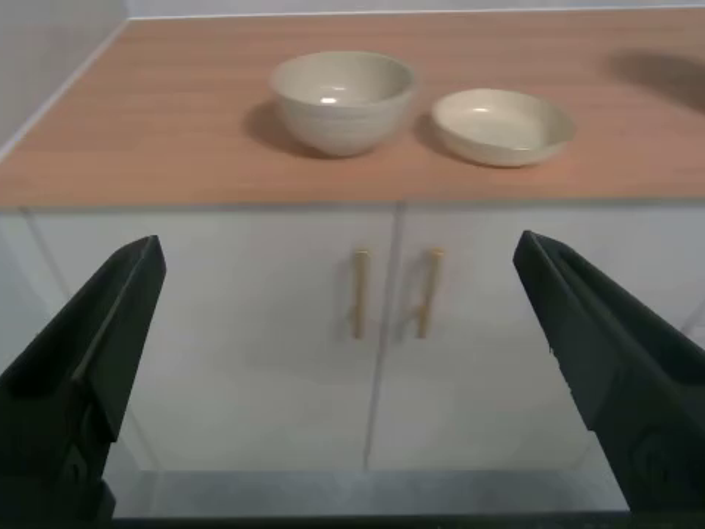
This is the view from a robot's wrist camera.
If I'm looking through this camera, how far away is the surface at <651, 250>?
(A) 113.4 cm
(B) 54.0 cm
B

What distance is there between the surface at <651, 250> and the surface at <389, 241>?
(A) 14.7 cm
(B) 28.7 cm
B

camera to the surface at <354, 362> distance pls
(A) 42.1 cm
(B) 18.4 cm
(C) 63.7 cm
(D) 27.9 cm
C

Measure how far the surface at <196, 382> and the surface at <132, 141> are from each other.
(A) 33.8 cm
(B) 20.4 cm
A

